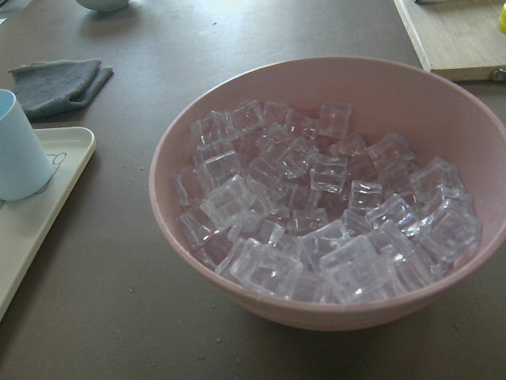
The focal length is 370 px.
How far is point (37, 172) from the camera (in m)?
0.350
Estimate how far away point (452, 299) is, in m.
0.236
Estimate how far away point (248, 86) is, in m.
0.277
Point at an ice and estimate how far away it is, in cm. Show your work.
Location: (329, 170)
Edge pixels: (310, 169), (346, 175)
Apparent span = √((346 − 310)² + (175 − 169)²) = 36 px
True span ≈ 2.6 cm
Distance = focal length × true span ÷ apparent span = 370 × 2.6 ÷ 36 = 26.7 cm
